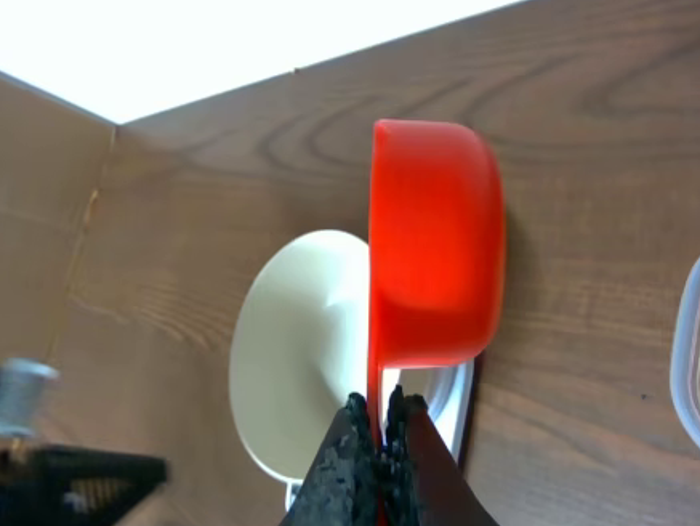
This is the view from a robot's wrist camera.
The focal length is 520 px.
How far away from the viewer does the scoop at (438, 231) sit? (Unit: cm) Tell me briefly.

The camera sees the scoop at (438, 231) at a depth of 9.2 cm.

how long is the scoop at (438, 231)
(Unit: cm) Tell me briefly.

Lengthwise, the scoop at (438, 231) comes in at around 4.8 cm.

